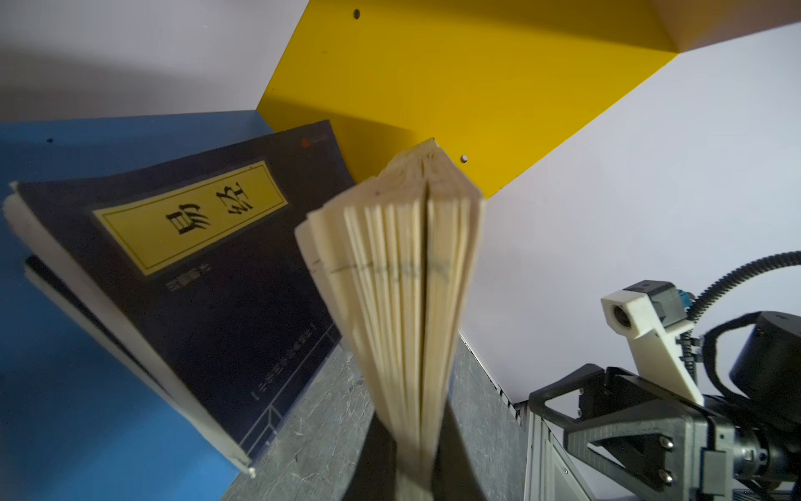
The pale-yellow label — how wide is it in reality? Tell me briefly.
=> Maybe 0.029 m.
Give me the depth of the pale-yellow label. Tell me briefly.
=> Roughly 0.120 m from the viewpoint.
Tell me how long the pale-yellow label is, end to end. Tell me briefly.
=> Approximately 0.082 m.
